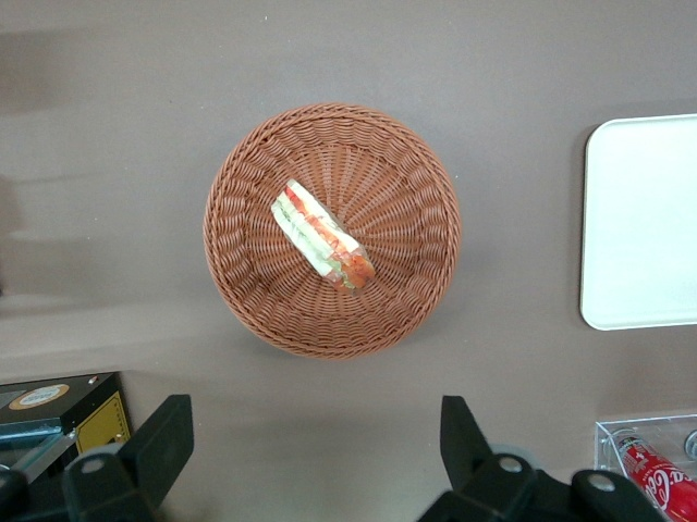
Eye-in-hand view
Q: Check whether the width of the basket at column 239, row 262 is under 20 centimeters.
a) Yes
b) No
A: b
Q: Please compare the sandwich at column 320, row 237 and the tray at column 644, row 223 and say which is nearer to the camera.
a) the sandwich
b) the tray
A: a
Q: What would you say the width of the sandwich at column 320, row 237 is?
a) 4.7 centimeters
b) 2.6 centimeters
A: a
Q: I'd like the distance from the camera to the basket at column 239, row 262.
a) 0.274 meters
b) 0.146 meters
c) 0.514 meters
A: c
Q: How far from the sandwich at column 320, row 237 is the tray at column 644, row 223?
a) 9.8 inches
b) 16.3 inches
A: b
